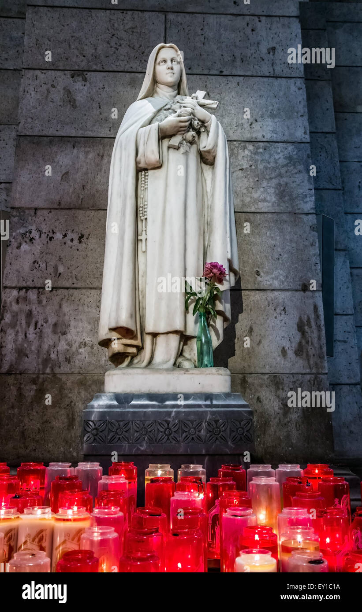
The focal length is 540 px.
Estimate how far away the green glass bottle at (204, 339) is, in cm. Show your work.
Opposite edges: (203, 312), (205, 367)
Actual span: about 34.6 cm
Apparent span = sqrt((205 - 203)^2 + (367 - 312)^2) = 55 px
Distance from the camera = focal length * actual span / apparent span = 540 * 34.6 / 55 = 339.7 cm
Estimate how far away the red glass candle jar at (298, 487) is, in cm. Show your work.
Opposite edges: (291, 476), (291, 507)
Actual span: about 11.2 cm
Apparent span = 507 - 476 = 31 px
Distance from the camera = focal length * actual span / apparent span = 540 * 11.2 / 31 = 195.1 cm
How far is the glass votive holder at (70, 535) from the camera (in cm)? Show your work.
Opposite edges: (58, 510), (55, 570)
Actual span: about 16.0 cm
Apparent span = sqrt((58 - 55)^2 + (570 - 510)^2) = 60 px
Distance from the camera = focal length * actual span / apparent span = 540 * 16.0 / 60 = 144.0 cm
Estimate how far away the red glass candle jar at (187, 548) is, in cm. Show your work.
Opposite edges: (184, 529), (184, 572)
Actual span: about 10.5 cm
Apparent span = 572 - 529 = 43 px
Distance from the camera = focal length * actual span / apparent span = 540 * 10.5 / 43 = 131.9 cm
